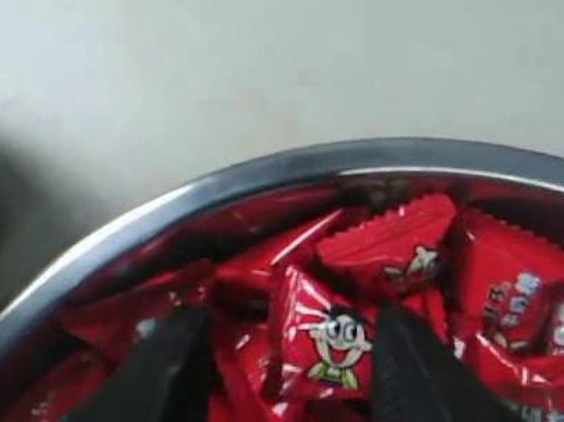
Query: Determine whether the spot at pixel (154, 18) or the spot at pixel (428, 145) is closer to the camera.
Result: That's the spot at pixel (428, 145).
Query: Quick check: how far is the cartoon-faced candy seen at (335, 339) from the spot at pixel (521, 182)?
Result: That's roughly 51mm.
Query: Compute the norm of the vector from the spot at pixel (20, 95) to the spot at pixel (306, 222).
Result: My estimate is 91mm.
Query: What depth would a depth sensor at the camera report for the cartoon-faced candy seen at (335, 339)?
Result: Around 143mm.
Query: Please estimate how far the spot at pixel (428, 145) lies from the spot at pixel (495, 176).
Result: It comes to 15mm.
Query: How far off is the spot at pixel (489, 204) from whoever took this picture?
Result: Looks like 148mm.
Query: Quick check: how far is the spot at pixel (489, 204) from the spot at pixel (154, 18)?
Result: Just about 106mm.
